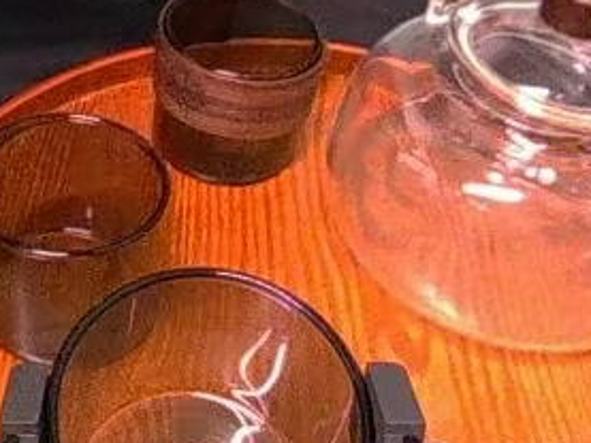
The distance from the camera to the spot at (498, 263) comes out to 29.5 cm.
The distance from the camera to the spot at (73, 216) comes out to 32.3 cm.
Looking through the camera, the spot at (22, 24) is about 42.6 cm away.
